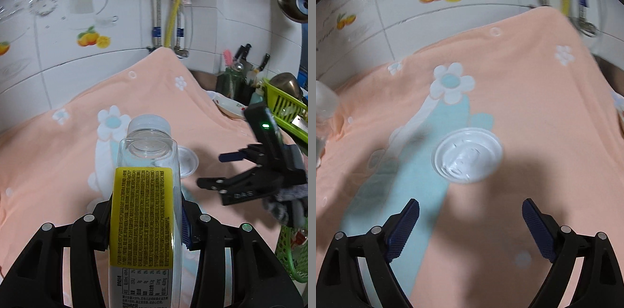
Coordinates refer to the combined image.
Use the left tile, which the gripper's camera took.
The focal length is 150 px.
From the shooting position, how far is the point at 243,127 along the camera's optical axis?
1.424 feet

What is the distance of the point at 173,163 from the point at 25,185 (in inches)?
12.81

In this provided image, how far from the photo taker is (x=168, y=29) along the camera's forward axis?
400 mm

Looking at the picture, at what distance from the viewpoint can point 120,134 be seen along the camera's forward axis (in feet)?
1.223

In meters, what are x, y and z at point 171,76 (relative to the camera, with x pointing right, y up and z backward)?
(0.060, 0.246, -0.421)

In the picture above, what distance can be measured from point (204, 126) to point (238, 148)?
123mm

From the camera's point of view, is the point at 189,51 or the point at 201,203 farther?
the point at 189,51

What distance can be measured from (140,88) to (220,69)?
20.26 inches

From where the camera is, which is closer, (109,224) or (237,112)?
(109,224)

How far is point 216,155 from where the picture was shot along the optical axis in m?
0.341

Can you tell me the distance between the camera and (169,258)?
65mm

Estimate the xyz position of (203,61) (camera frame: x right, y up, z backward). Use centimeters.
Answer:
(24.6, 44.9, -57.8)

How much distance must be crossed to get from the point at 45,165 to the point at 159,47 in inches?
19.00

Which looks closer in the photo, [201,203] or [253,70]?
[201,203]

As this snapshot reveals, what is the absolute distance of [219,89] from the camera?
2.039ft

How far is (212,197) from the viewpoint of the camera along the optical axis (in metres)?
0.258

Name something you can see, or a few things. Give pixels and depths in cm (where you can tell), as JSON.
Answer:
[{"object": "white plate", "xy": [228, 105], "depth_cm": 55.3}, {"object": "utensil holder", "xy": [234, 80], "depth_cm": 58.8}, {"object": "green mesh basket", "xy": [300, 251]}, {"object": "lime dish rack", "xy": [292, 114]}, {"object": "peach flowered cloth", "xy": [51, 154], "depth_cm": 26.5}, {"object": "clear plastic bottle", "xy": [146, 200]}]

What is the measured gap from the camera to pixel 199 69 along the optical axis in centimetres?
61.7
